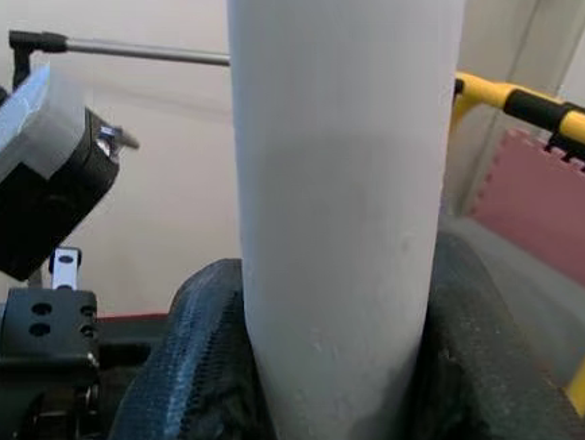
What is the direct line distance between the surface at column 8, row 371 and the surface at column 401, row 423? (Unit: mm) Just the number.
123

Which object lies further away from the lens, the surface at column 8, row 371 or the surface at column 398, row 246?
surface at column 8, row 371

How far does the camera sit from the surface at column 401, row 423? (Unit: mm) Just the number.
71

